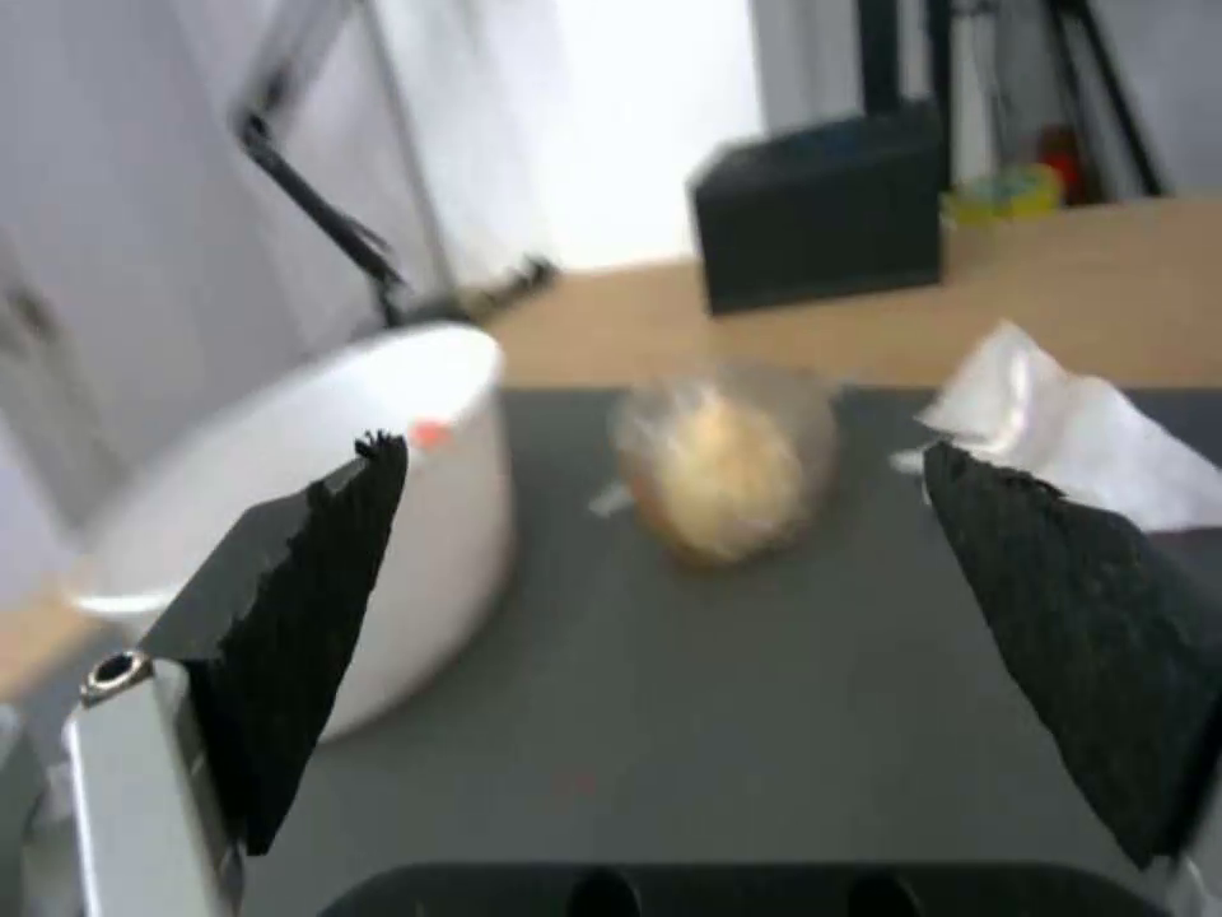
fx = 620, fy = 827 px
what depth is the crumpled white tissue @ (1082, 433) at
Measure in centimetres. 27.8 cm
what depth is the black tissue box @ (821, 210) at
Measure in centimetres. 51.1 cm
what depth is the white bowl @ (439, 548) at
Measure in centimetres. 30.0 cm
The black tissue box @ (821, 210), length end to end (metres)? 0.194 m
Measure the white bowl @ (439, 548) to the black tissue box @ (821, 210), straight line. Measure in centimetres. 37.9 cm
